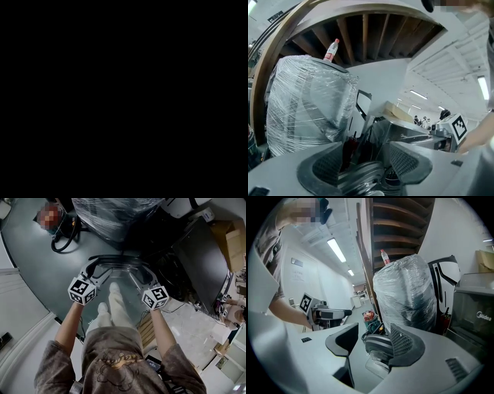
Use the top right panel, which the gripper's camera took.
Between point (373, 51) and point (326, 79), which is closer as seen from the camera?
point (326, 79)

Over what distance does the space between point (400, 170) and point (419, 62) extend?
2.342 m

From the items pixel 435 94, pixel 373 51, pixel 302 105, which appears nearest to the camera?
pixel 302 105

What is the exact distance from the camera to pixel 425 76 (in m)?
2.559

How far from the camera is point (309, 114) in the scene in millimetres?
332

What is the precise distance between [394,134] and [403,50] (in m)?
1.925

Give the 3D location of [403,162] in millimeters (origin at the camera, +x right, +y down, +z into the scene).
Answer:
(35, 64, 57)

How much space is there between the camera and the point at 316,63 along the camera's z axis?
36.0cm

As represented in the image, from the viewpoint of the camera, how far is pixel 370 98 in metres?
1.389

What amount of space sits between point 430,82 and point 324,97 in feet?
11.835

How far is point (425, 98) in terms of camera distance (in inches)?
149.56

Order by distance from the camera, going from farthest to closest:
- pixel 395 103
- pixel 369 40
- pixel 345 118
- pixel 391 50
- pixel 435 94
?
pixel 435 94 → pixel 395 103 → pixel 391 50 → pixel 369 40 → pixel 345 118

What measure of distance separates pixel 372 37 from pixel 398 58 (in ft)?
3.239

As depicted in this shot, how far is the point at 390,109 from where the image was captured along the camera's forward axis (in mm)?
1297

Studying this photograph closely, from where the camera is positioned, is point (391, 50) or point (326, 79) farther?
point (391, 50)

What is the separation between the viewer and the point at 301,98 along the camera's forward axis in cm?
32.3

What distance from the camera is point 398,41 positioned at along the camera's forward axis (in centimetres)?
127.8

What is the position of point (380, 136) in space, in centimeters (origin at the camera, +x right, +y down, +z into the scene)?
(7.2, 26.0, 47.7)

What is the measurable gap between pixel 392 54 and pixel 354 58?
89.8 centimetres

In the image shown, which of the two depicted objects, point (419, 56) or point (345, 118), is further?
point (419, 56)

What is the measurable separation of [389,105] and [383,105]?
0.981ft

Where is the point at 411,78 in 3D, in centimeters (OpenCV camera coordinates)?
(170.9, -87.1, 301.0)

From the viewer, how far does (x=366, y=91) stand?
1743mm
